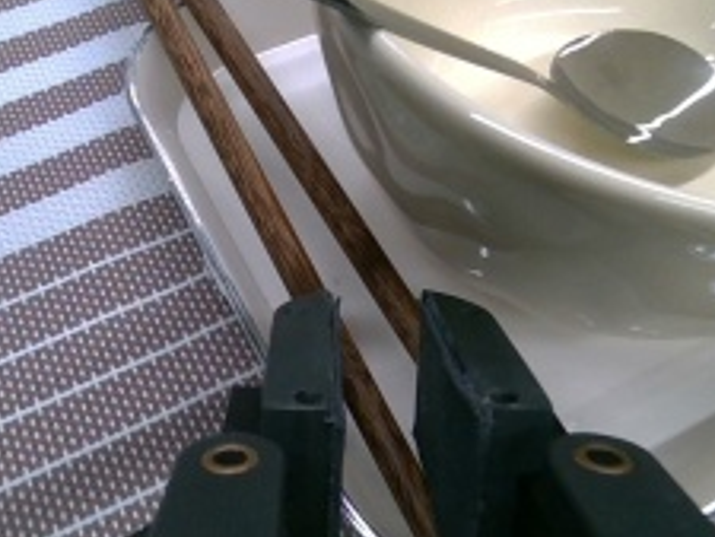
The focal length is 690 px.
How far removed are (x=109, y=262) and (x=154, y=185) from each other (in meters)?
0.022

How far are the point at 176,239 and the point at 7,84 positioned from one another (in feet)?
0.225

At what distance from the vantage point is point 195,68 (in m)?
0.151

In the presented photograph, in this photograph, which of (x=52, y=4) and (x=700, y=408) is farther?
(x=52, y=4)

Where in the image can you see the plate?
(195, 138)

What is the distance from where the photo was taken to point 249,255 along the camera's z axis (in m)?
0.147

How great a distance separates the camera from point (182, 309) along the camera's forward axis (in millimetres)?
141

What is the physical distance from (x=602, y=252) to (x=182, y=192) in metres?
0.080

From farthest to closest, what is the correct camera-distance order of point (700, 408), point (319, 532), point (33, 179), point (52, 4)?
point (52, 4), point (33, 179), point (700, 408), point (319, 532)

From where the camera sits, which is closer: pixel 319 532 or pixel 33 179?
pixel 319 532

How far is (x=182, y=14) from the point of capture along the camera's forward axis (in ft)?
0.546

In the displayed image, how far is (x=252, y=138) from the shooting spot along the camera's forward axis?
16.3 cm

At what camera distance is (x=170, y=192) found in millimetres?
158

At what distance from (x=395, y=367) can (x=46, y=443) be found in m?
0.067

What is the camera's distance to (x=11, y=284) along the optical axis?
0.467 feet

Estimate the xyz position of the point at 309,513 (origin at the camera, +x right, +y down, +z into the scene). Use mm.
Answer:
(-5, 25, 69)

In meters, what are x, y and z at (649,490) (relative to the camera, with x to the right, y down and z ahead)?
(0.026, 0.020, 0.063)

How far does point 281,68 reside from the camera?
17.8 centimetres
